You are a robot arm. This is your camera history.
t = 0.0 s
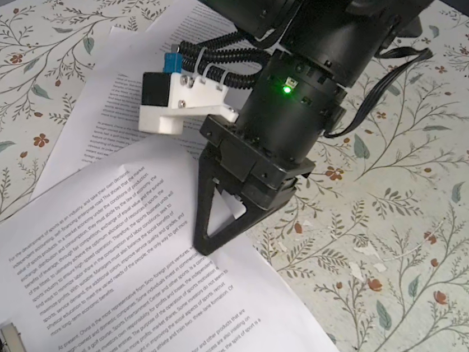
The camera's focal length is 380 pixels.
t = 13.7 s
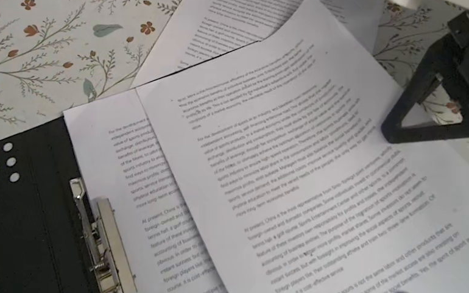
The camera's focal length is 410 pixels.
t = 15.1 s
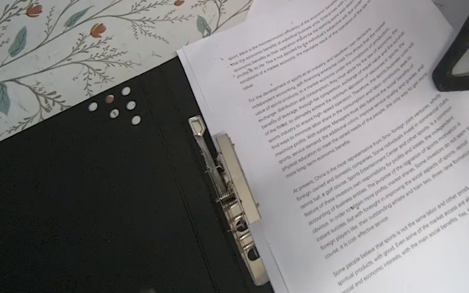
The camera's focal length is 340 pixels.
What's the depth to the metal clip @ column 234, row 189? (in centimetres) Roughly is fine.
Approximately 27 cm
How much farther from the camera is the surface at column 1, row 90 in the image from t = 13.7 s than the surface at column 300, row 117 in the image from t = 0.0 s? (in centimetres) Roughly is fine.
11 cm
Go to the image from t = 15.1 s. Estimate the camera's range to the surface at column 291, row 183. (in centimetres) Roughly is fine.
Approximately 27 cm
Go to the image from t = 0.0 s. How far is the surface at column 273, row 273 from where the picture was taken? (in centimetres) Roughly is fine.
Approximately 34 cm
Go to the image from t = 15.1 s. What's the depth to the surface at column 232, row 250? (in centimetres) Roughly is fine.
Approximately 28 cm
